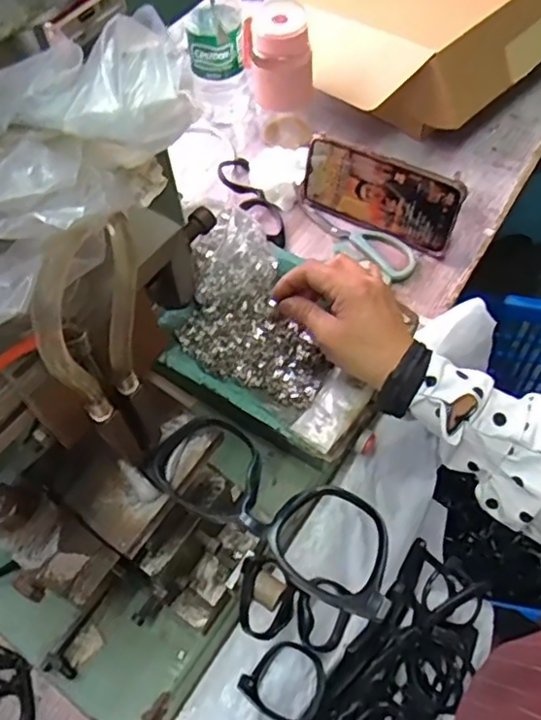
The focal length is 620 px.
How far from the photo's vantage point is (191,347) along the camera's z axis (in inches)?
19.92

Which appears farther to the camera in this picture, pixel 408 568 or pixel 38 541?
pixel 408 568

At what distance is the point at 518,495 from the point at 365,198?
1.115ft

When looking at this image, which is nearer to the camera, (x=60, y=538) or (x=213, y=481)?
(x=60, y=538)

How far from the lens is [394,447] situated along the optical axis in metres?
0.541

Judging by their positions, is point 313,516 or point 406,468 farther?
point 406,468

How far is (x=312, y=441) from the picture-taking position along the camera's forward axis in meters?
0.451

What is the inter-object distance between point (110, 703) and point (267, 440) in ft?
0.651

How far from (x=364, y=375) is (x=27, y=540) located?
9.59 inches

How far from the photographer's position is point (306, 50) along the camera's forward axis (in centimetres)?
63.3

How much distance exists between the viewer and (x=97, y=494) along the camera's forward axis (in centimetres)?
32.5

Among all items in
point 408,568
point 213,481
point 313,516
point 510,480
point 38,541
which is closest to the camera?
point 38,541

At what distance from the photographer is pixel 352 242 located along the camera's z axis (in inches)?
25.19

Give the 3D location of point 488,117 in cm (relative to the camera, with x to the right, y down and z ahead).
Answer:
(26.6, -29.7, 73.9)

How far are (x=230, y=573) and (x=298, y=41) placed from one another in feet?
1.682

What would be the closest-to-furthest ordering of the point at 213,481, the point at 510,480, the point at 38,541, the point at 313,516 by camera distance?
the point at 38,541
the point at 213,481
the point at 510,480
the point at 313,516

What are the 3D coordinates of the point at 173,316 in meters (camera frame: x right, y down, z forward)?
(-0.081, -0.037, 0.524)

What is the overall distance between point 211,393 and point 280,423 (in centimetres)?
5.9

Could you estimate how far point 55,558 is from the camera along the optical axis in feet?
0.993

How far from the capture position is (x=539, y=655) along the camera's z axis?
0.314m

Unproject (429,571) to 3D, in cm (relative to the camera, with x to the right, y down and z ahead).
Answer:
(14.4, 18.9, 57.5)

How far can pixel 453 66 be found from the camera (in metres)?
0.667

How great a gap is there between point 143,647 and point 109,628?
0.026m
